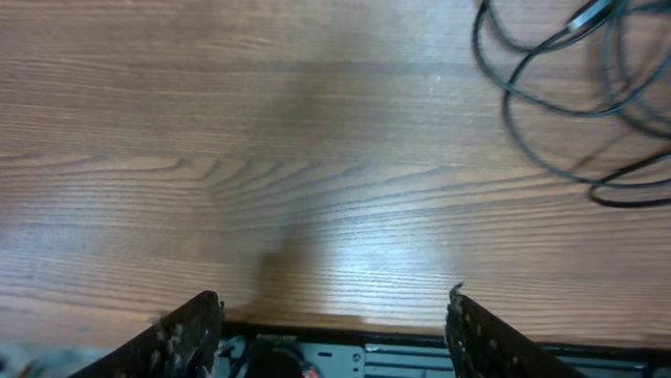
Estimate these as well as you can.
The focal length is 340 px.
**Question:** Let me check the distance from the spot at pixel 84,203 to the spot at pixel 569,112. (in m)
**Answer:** ~0.490m

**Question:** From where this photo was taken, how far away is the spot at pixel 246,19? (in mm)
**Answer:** ~288mm

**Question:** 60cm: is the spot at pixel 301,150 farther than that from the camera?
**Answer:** No

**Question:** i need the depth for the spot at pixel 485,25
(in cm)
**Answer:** ~27.5cm

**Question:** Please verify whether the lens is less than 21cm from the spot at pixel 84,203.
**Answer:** No

